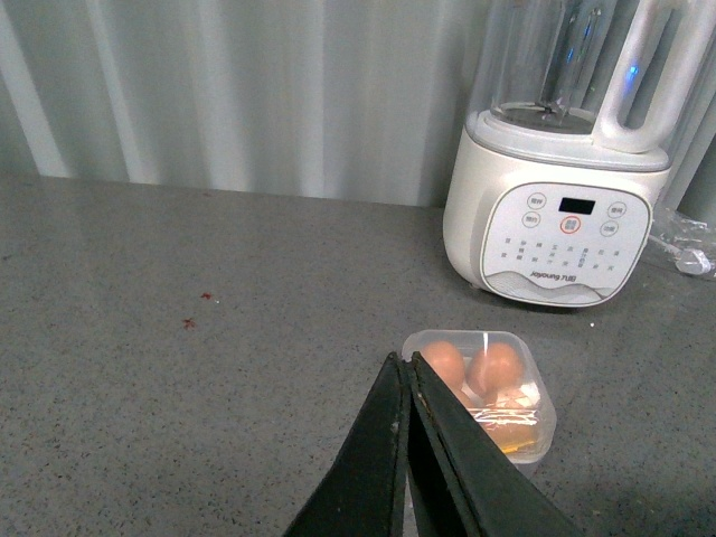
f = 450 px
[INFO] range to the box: 32.1 cm.
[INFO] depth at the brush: No brush visible.
